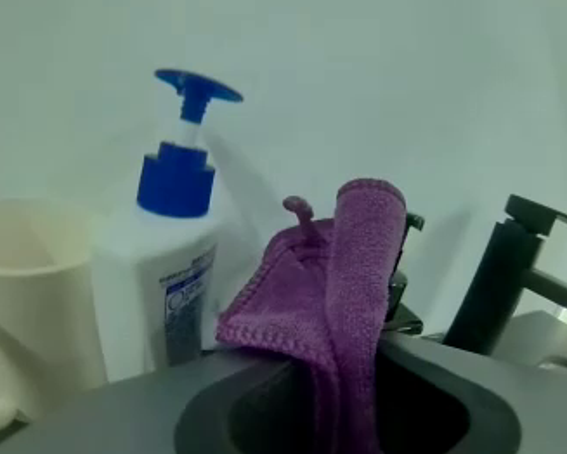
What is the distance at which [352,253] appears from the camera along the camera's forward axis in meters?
0.095

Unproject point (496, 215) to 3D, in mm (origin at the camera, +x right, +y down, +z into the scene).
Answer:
(271, -10, 268)

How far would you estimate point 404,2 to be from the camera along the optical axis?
14.8 cm

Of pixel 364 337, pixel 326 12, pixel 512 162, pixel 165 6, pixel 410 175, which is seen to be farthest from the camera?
pixel 512 162

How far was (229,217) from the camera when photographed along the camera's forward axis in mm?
176

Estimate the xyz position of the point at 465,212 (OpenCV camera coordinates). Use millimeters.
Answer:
(201, -13, 247)

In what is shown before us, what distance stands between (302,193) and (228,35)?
0.374ft

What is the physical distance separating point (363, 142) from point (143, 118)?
0.150 m

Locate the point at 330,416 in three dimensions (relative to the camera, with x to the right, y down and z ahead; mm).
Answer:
(15, 73, 88)

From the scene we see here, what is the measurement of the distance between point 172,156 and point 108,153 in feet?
0.256

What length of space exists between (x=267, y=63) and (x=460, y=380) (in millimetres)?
181

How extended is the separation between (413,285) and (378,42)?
23.5 centimetres

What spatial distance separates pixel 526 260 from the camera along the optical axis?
17.5 cm

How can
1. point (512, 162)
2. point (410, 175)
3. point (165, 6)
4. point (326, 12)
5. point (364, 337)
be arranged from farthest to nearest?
point (512, 162), point (410, 175), point (326, 12), point (165, 6), point (364, 337)

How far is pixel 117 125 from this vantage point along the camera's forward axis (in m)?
0.136

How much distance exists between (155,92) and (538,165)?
466mm

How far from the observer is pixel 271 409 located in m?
0.075

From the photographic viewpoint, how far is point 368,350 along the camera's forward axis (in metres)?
0.083

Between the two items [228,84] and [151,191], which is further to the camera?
[228,84]

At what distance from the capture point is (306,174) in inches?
7.14

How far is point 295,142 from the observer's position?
17.1 centimetres

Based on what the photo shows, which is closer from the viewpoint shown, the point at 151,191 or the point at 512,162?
the point at 151,191
